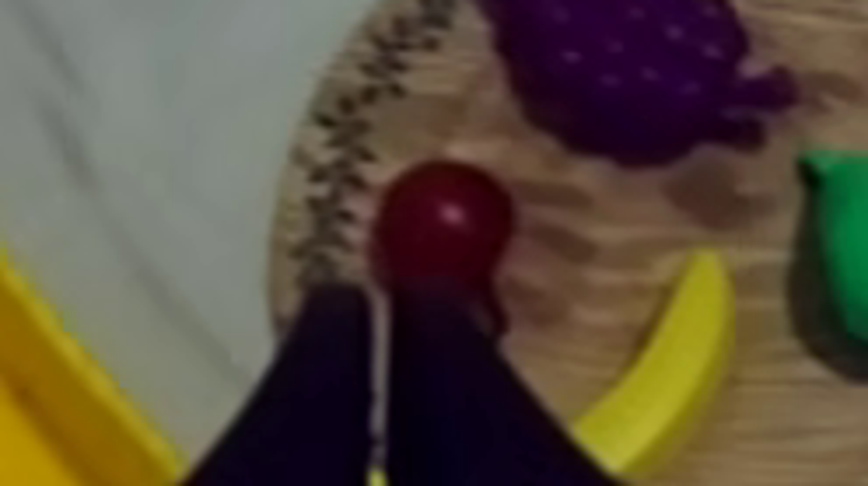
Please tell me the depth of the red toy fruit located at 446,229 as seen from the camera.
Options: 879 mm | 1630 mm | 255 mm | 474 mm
474 mm
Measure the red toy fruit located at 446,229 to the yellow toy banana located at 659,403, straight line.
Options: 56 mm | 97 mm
97 mm
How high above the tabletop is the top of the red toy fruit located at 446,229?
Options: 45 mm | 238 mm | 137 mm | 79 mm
45 mm
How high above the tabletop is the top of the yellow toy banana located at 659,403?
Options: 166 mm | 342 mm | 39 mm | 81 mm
39 mm
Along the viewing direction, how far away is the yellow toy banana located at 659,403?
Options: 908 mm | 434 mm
434 mm
